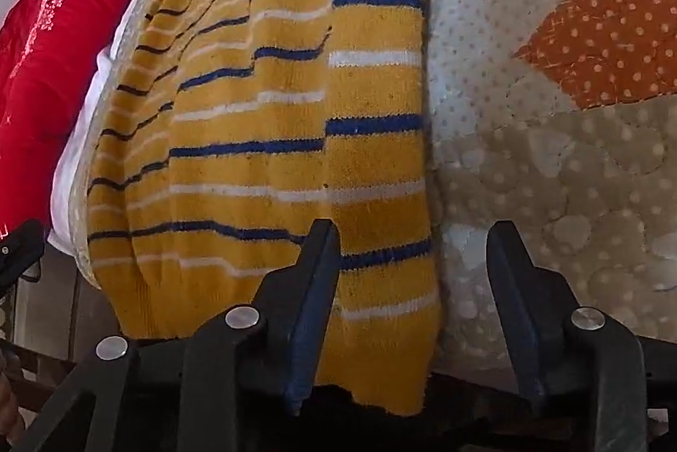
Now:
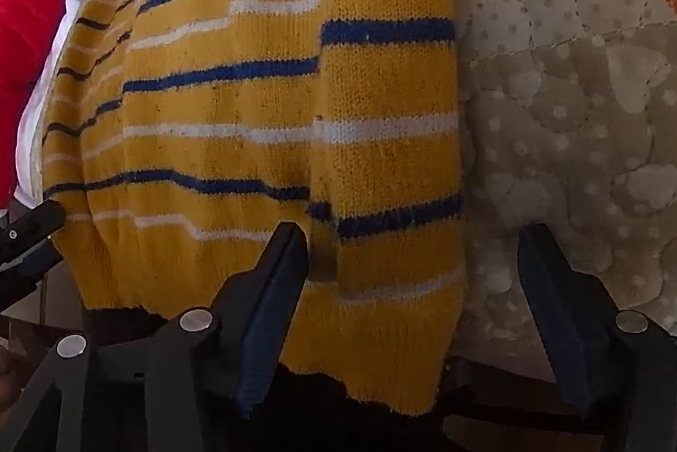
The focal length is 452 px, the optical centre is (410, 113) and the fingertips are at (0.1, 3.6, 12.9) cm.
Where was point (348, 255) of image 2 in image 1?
[346, 282]
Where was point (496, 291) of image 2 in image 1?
[466, 317]
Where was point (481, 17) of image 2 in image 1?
[442, 109]
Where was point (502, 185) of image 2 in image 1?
[462, 232]
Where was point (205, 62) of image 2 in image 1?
[240, 136]
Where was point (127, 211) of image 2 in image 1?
[172, 255]
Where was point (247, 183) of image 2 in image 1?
[275, 231]
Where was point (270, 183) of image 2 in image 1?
[292, 231]
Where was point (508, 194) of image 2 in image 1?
[466, 239]
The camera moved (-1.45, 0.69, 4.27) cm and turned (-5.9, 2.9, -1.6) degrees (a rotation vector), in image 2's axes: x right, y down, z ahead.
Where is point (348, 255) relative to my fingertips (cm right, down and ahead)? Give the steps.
Same point in image 1: (346, 282)
Lens distortion: too large to triangulate
Estimated depth: about 10.4 cm
Right of the camera: about -1.5 cm
Down from the camera: about 3.4 cm
Offset = (right, down, depth) - fingertips = (-1.5, 3.4, 10.4) - (0.1, 3.6, 12.9) = (-1.6, -0.2, -2.5) cm
Between the fingers? yes
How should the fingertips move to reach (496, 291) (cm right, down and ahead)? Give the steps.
Same point in image 1: (466, 317)
Lens distortion: noticeable, but triangulation still works here
Corrected for the turn = (466, 317) rotated by (5.9, -2.9, 1.6) degrees = (436, 264)
Parallax in x = 436 - 496 = -60 px
Pixels from centre = 436 - 410 = 26 px
Depth = (focal length * move right - pixels from centre * move ahead) / parallax = (452 * (-1.45) - 26 * 4.27) / (-60) = (-655.4 - 111.02) / (-60) = -766.42 / (-60) = 12.8 cm
Right of the camera: about 2.6 cm
Down from the camera: about 5.4 cm
Offset = (right, down, depth) - fingertips = (2.6, 5.4, 12.8) - (0.1, 3.6, 12.9) = (2.5, 1.8, -0.1) cm
Between the fingers? maybe
